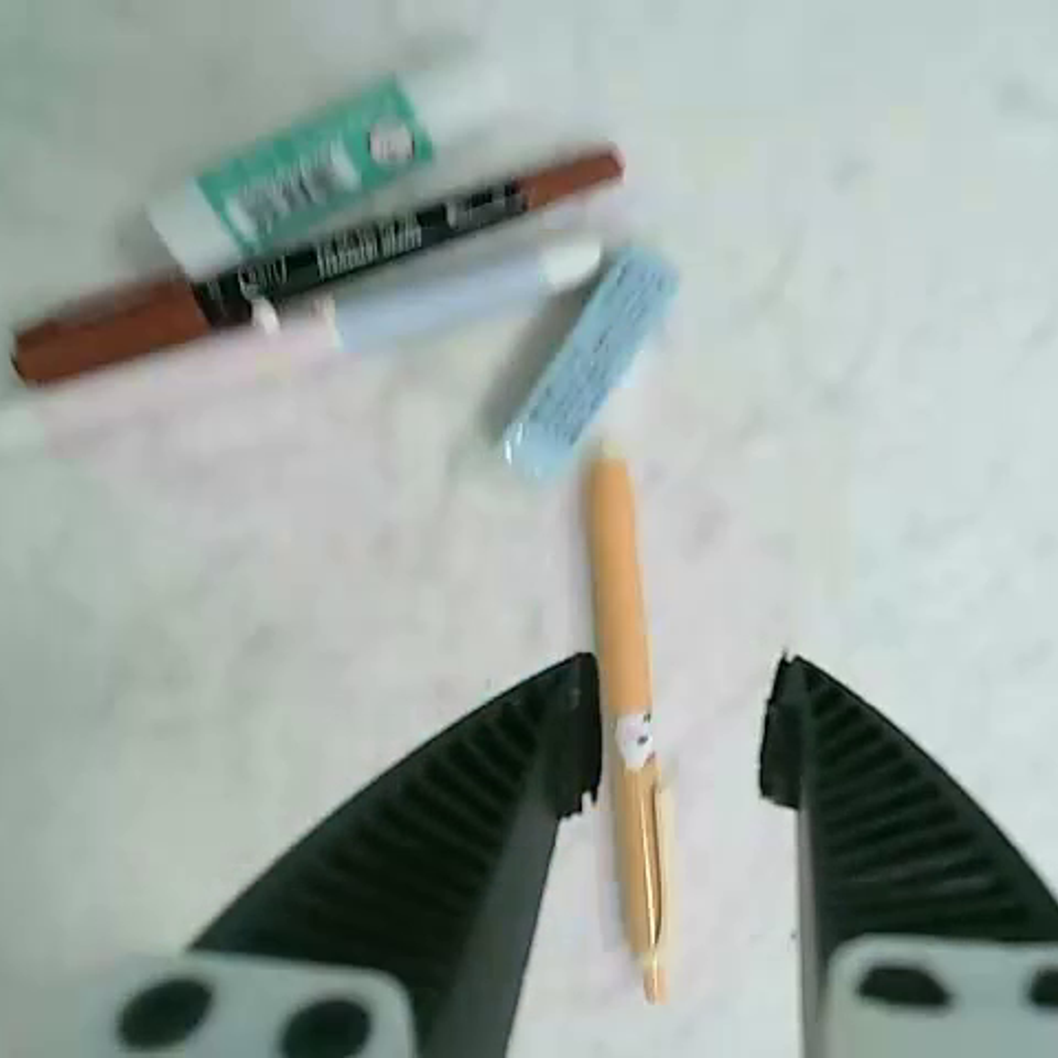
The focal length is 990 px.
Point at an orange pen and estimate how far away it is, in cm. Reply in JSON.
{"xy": [618, 598], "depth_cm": 24.1}
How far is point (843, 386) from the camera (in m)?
0.25
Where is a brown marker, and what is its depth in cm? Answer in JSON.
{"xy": [316, 265], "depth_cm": 22.0}
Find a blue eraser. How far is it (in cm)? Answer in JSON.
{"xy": [583, 364], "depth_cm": 22.6}
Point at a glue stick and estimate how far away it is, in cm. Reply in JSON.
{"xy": [303, 166], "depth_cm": 21.4}
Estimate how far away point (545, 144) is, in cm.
23.8
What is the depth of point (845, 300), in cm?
24.9
